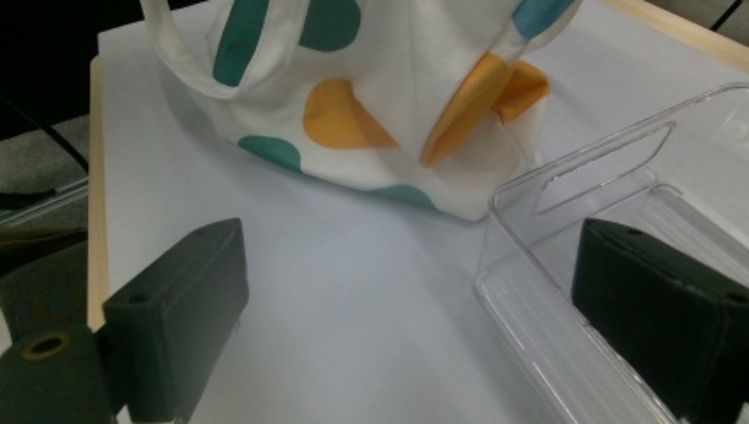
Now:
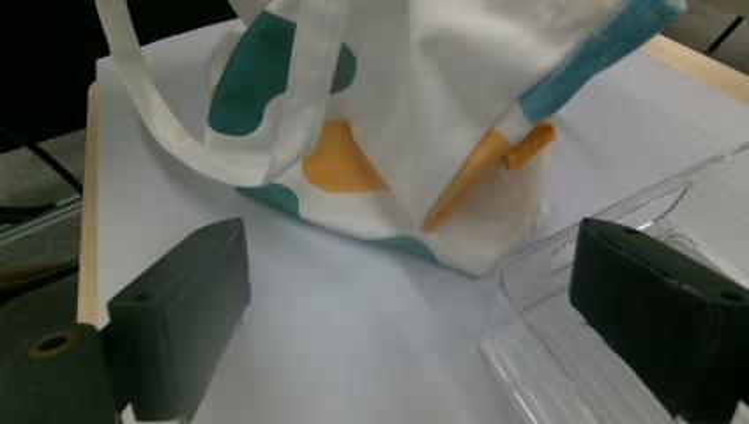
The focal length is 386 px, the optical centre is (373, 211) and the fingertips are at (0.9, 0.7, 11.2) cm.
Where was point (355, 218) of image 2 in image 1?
[356, 170]
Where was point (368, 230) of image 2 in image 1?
[368, 181]
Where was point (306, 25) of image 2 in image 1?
out of view
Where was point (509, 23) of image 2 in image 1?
out of view
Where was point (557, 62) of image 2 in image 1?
out of view
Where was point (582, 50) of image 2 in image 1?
out of view
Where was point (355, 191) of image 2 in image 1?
[356, 148]
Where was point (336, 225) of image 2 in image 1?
[336, 177]
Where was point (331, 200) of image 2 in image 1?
[332, 156]
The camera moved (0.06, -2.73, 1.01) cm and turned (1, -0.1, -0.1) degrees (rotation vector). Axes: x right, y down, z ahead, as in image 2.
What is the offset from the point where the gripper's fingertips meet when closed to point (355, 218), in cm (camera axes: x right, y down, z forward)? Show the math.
Same point in image 1: (356, 170)
Lens distortion: small
With the camera's turn undone = (356, 170) rotated by (-1, 0.1, 0.1) degrees = (357, 177)
Disparity in y = 177 - 218 = -41 px
Pixels from centre = 177 - 211 = -34 px
Depth = (focal length * move down - pixels from centre * move ahead) / disparity = (386 * (-2.73) - (-34) * 1.01) / (-41) = (-1053.78 - (-34.34)) / (-41) = -1019.44 / (-41) = 24.9 cm
Right of the camera = (x - centre x) * depth / focal length = (355 - 373) * 24.9 / 386 = -1.2 cm
Down from the camera = (y - centre y) * depth / focal length = (218 - 211) * 24.9 / 386 = 0.5 cm
Offset = (right, down, depth) - fingertips = (-1.2, 0.5, 24.9) - (0.9, 0.7, 11.2) = (-2.1, -0.2, 13.7) cm
Between the fingers? no
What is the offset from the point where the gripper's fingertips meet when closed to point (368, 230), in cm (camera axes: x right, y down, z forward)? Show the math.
Same point in image 1: (368, 181)
Lens distortion: small
With the camera's turn undone = (368, 181) rotated by (-1, 0.1, 0.1) degrees = (369, 188)
Disparity in y = 188 - 230 = -42 px
Pixels from centre = 188 - 211 = -23 px
Depth = (focal length * move down - pixels from centre * move ahead) / disparity = (386 * (-2.73) - (-23) * 1.01) / (-42) = (-1053.78 - (-23.23)) / (-42) = -1030.55 / (-42) = 24.5 cm
Right of the camera = (x - centre x) * depth / focal length = (368 - 373) * 24.5 / 386 = -0.3 cm
Down from the camera = (y - centre y) * depth / focal length = (230 - 211) * 24.5 / 386 = 1.2 cm
Offset = (right, down, depth) - fingertips = (-0.3, 1.2, 24.5) - (0.9, 0.7, 11.2) = (-1.2, 0.5, 13.3) cm
Between the fingers? no
